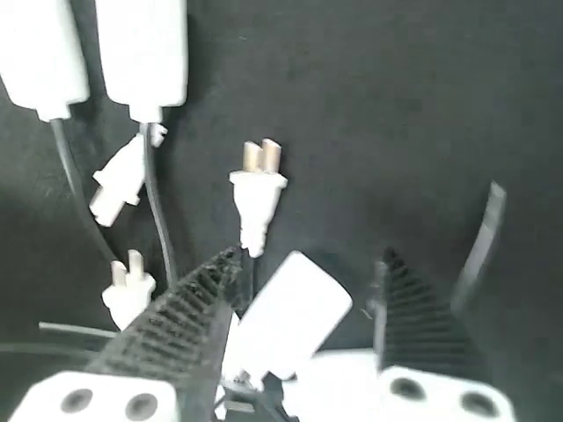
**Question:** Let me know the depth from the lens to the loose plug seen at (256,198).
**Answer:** 18.8 cm.

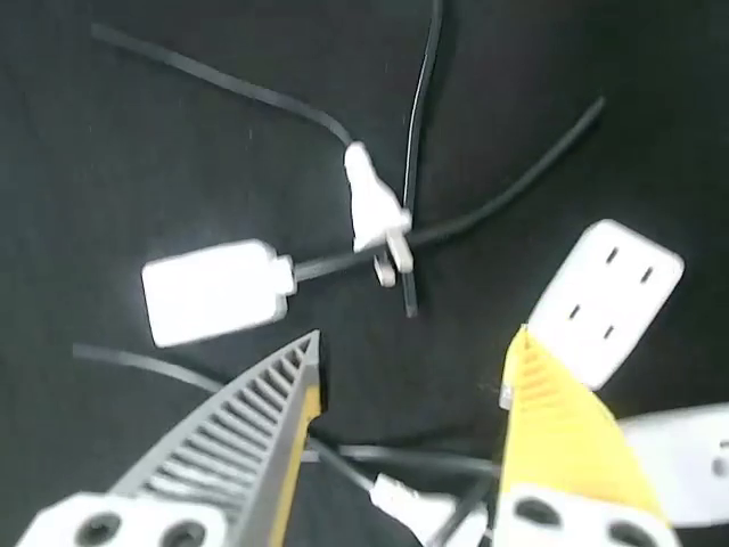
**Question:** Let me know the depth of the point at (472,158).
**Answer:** 19.5 cm.

